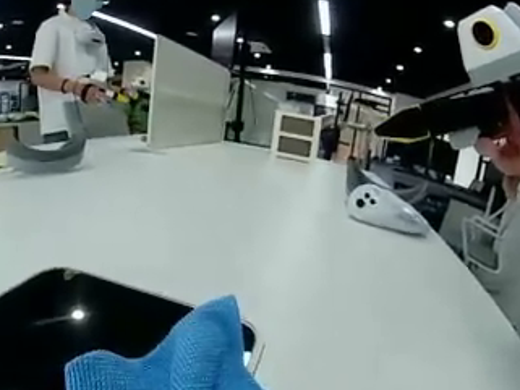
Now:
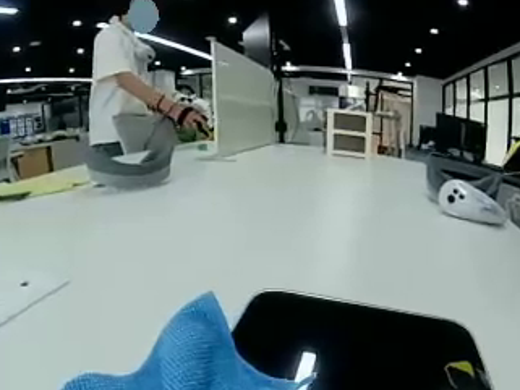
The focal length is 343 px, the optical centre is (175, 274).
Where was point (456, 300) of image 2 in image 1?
[281, 300]
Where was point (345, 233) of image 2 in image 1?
[204, 226]
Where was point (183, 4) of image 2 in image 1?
out of view
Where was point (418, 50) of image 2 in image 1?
[400, 67]
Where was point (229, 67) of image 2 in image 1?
[173, 61]
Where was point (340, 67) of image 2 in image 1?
[320, 75]
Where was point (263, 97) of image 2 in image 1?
[213, 95]
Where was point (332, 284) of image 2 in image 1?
[137, 269]
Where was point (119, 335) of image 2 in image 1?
out of view
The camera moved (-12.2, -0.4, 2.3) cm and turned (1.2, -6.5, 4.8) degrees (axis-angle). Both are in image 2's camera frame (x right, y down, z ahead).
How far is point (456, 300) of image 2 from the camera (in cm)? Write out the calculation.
Same point in image 1: (281, 300)
Lens distortion: too large to triangulate
Depth: about 20.8 cm
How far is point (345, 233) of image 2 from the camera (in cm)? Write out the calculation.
Same point in image 1: (204, 226)
Lens distortion: too large to triangulate
Depth: about 35.1 cm
